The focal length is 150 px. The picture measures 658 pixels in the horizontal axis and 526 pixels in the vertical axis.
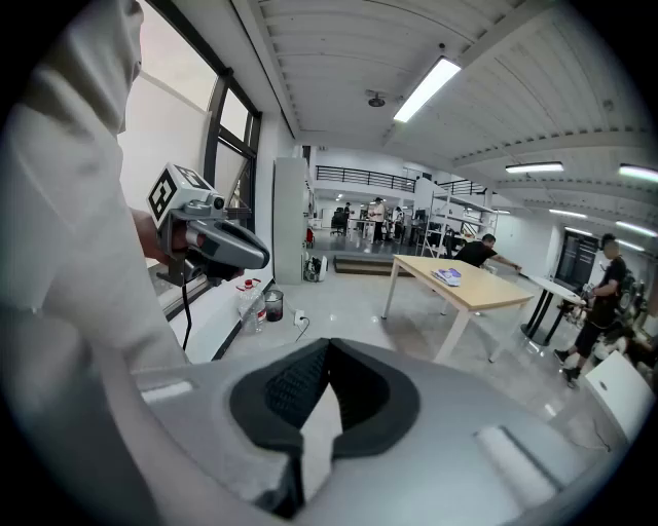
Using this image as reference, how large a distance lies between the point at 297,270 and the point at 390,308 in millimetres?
1480

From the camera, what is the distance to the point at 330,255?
388.2 centimetres

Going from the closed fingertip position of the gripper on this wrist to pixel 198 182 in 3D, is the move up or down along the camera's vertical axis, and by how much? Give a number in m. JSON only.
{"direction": "up", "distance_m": 0.177}

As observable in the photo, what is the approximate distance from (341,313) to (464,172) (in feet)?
15.736

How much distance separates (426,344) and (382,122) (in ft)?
11.573

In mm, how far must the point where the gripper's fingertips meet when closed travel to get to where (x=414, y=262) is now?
1506

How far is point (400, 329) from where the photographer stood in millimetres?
1598

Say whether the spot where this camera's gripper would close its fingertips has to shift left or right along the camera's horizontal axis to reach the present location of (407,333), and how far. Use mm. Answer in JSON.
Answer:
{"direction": "right", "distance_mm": 868}

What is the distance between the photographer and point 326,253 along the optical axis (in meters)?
3.894

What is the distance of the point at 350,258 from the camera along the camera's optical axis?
3.500m

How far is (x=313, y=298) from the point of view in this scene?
2.136 m

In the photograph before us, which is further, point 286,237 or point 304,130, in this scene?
point 304,130

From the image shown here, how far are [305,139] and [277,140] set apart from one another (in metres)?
1.344

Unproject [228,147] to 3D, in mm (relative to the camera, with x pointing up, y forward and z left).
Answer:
(1306, 1330, 1156)

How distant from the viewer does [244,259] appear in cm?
17.8

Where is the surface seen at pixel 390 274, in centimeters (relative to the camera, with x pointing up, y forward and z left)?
(-28.0, 322.4, -129.7)

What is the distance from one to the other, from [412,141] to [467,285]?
3407 mm

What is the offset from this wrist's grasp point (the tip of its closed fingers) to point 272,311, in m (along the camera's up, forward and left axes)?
(-0.474, 1.428, 0.599)

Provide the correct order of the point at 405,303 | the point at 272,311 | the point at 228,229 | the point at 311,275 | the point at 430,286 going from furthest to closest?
the point at 311,275 > the point at 405,303 > the point at 272,311 > the point at 430,286 > the point at 228,229

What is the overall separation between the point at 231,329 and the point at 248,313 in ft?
0.849

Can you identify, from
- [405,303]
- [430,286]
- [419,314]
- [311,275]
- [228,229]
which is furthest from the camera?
[311,275]

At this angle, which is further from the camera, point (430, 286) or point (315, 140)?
point (315, 140)

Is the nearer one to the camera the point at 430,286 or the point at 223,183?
the point at 430,286

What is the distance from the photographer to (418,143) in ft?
8.668

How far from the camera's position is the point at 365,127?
247.1cm

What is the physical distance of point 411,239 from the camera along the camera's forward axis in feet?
17.972

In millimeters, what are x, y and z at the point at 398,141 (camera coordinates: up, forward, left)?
(2713, 2784, -1525)
